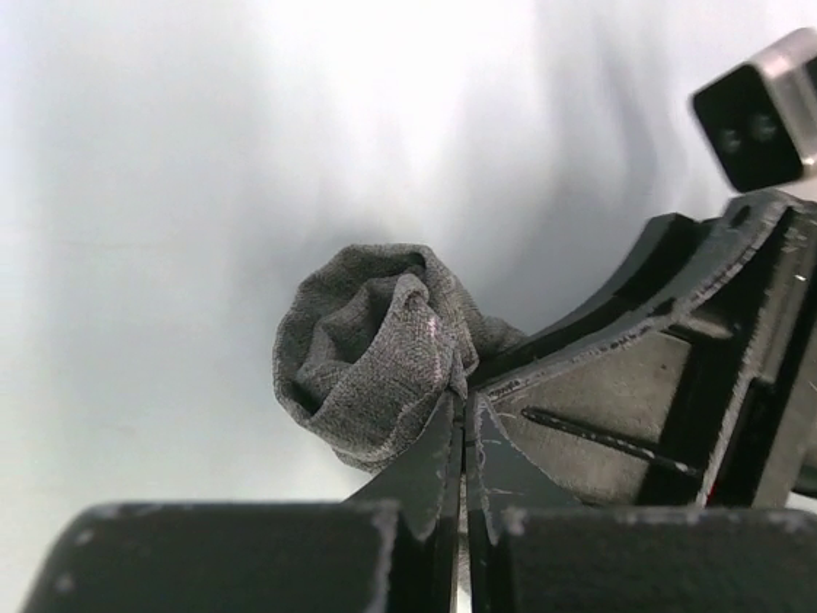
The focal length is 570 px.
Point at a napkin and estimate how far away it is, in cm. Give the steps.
Pixel: (380, 364)
Edges: (300, 425), (450, 270)
Apparent span = √((450 - 300)² + (425 - 270)²) = 216 px
True span ≈ 5.3 cm
Depth = focal length × true span / apparent span = 570 × 5.3 / 216 = 14.0 cm
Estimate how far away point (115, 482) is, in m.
0.154
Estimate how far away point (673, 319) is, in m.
0.143
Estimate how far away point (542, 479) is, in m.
0.091
